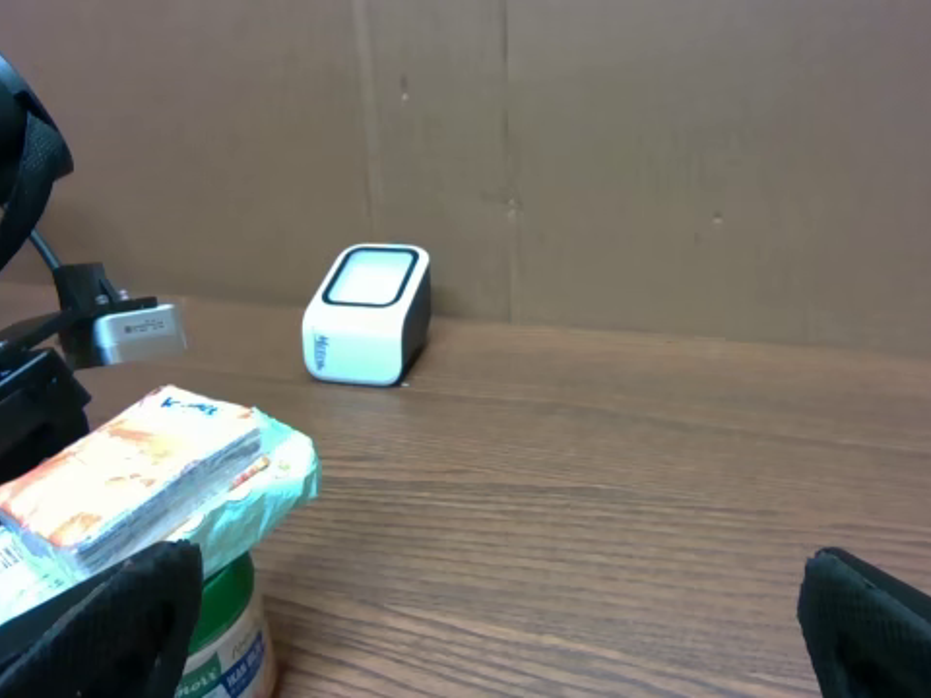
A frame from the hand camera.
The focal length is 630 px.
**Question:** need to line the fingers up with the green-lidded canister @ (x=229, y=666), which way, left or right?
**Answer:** left

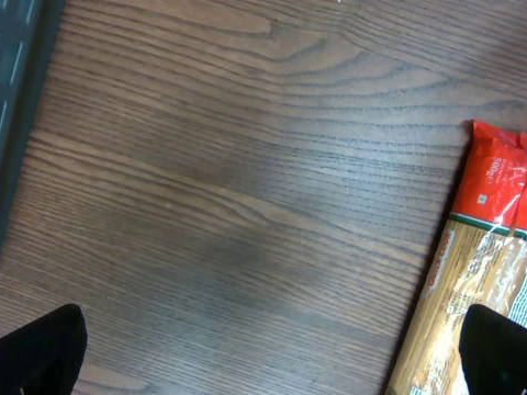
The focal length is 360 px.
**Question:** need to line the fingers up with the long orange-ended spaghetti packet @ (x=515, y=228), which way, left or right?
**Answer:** right

